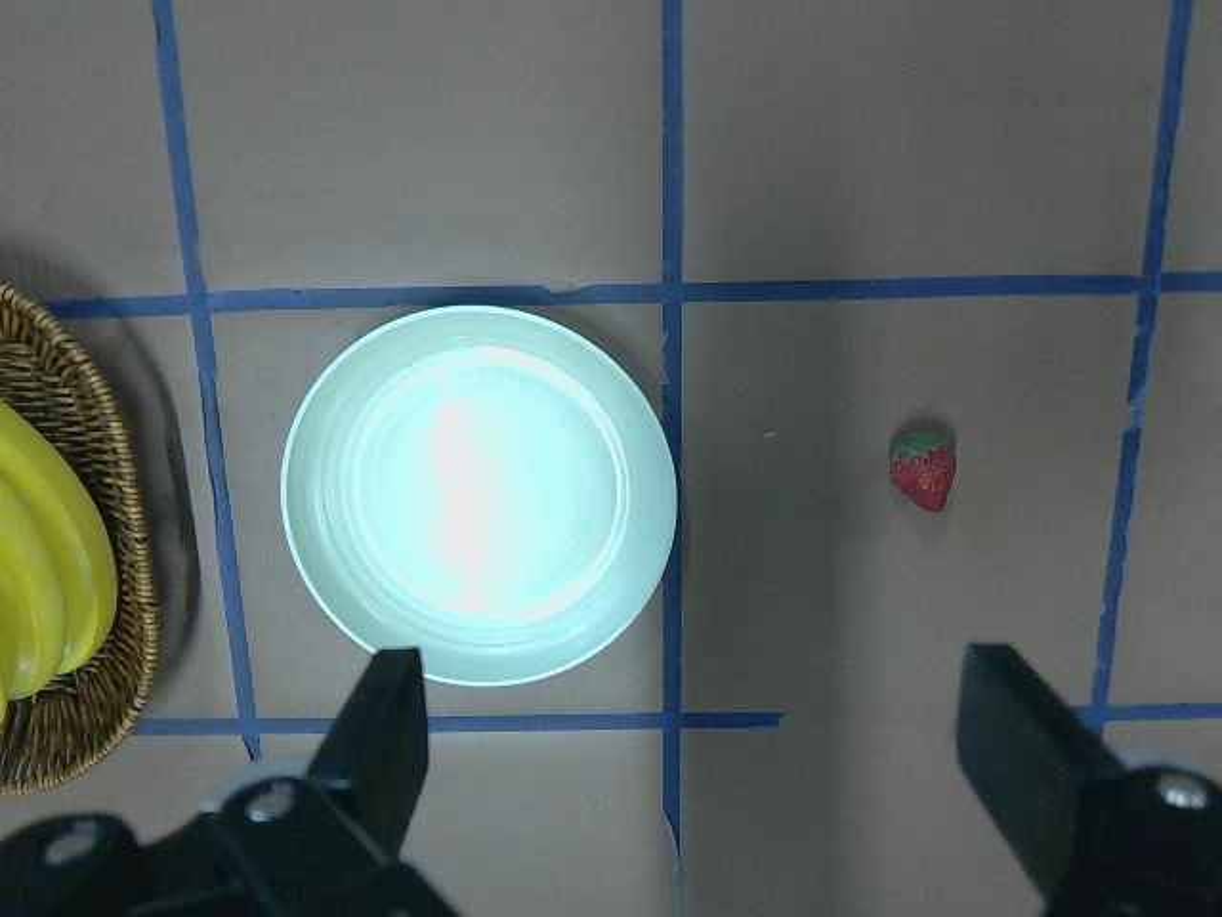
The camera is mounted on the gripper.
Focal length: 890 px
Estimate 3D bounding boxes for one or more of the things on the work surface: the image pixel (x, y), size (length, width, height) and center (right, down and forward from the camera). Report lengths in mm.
- red strawberry: [923, 467], [37, 28, 31], [155, 4, 451] mm

